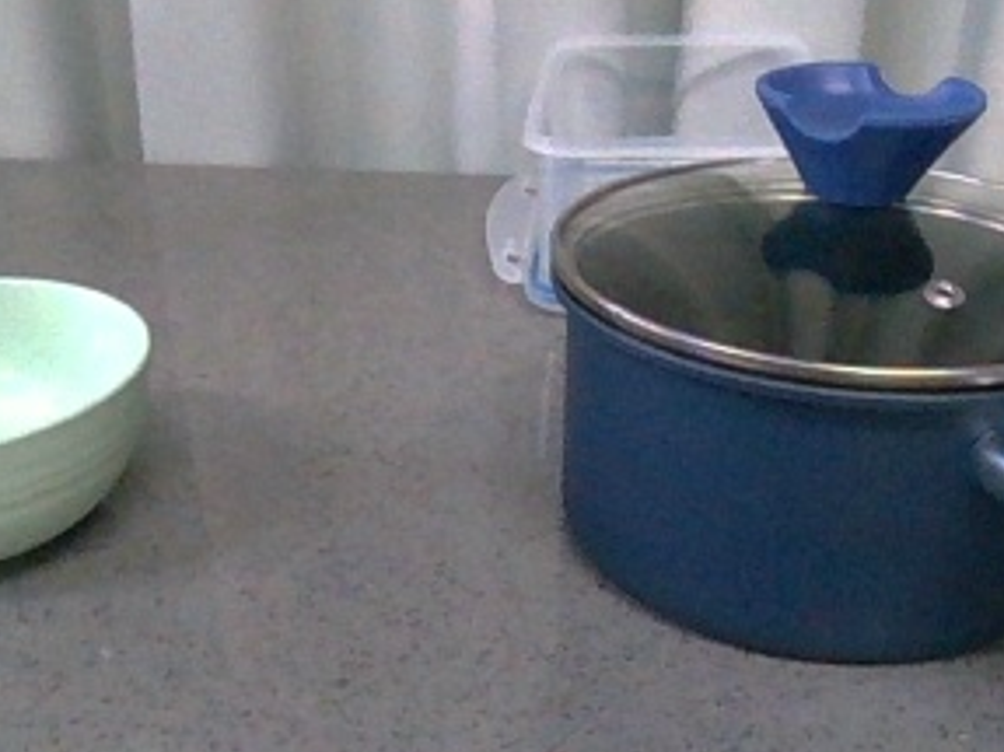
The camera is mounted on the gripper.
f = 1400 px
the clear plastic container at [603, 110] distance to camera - 734 mm
